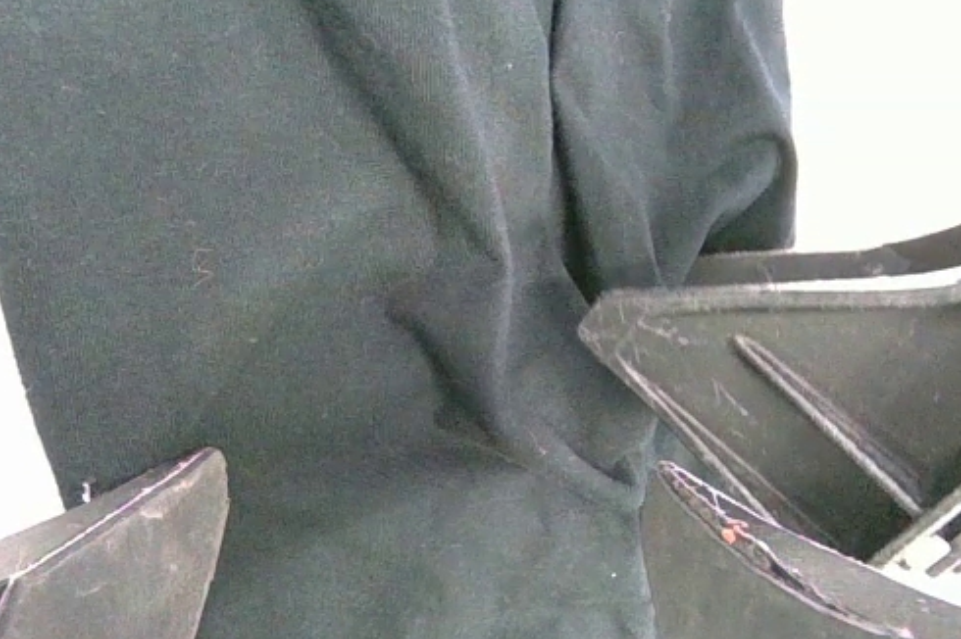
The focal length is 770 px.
Q: Approach-axis distance from fingertips to the cloth near (322, 169), please. [cm] Digits only.
A: 4.3
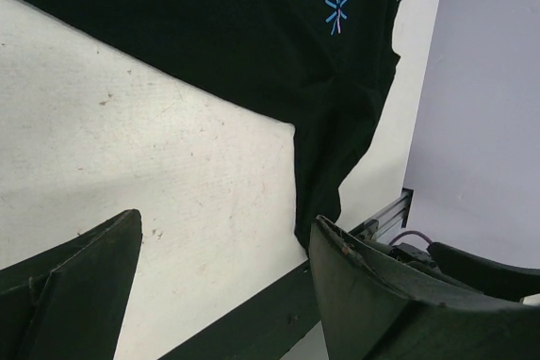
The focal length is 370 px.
Q: Approach-axis distance from fingertips to the cloth near (281, 32), please. [cm] Digits only.
A: 21.8
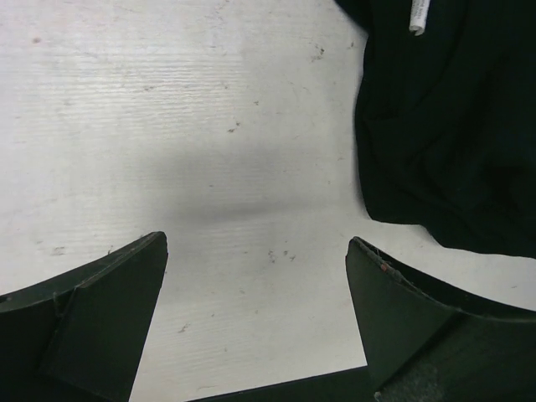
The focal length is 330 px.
Q: Approach-axis distance from fingertips to the cloth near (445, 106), please. [cm] Digits only.
A: 10.9
